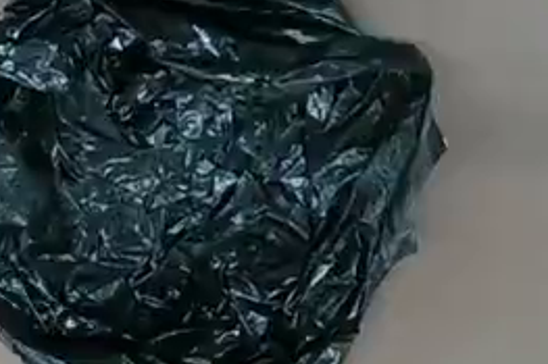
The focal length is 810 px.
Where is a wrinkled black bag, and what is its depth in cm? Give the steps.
Position in the image: (188, 159)
Edges: (0, 14), (356, 332)
Apparent size = √((356 - 0)² + (332 - 14)²) = 477 px
Real size ≈ 32.2 cm
Distance = focal length × real size / apparent size = 810 × 32.2 / 477 = 54.7 cm
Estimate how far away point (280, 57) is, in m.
0.503
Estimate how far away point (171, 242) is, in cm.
58.9
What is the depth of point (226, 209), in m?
0.577
